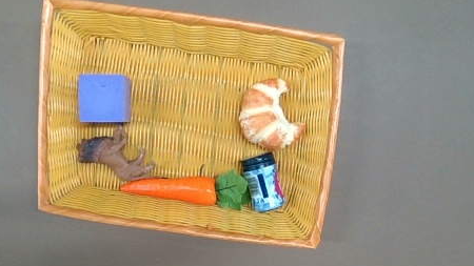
> Does the cube at pixel 103,91 measure less than 4 centimetres from side to side? Answer yes or no.
no
> Does the yellow tray measure less than 90 centimetres from side to side? Answer yes or no.
yes
> Does the jar measure less than 2 centimetres from side to side? Answer yes or no.
no
> Give the true size of the jar along its longest axis. No need to be exact.
Along its longest axis, the jar measures 8 centimetres.
> Based on this photo, what's the distance between the cube at pixel 103,91 and the croissant at pixel 264,125? No need to be exact.
The distance of the cube at pixel 103,91 from the croissant at pixel 264,125 is about 22 centimetres.
> Tell me the distance from the viewpoint to the carrot. No need to be exact.
In camera coordinates, the carrot has a depth of 58 centimetres.
